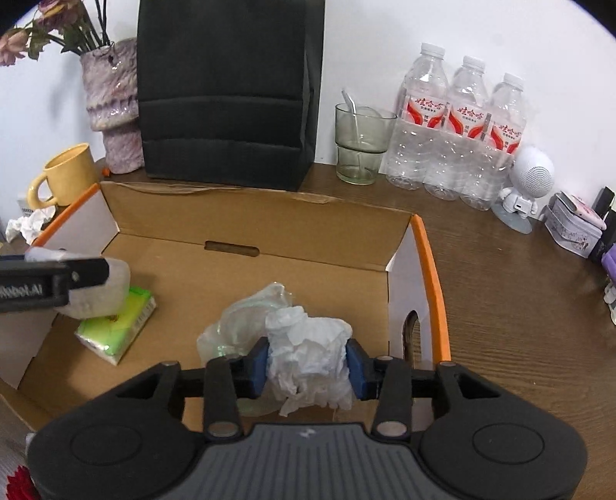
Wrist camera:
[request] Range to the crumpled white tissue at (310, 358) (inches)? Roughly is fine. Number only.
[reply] 5
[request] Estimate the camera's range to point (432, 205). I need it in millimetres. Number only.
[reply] 383
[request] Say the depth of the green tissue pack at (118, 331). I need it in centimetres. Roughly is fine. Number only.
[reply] 18
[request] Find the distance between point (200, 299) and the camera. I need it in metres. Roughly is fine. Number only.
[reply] 0.24
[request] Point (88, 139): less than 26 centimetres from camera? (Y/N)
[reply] N
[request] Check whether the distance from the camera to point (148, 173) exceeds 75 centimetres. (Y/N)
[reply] N
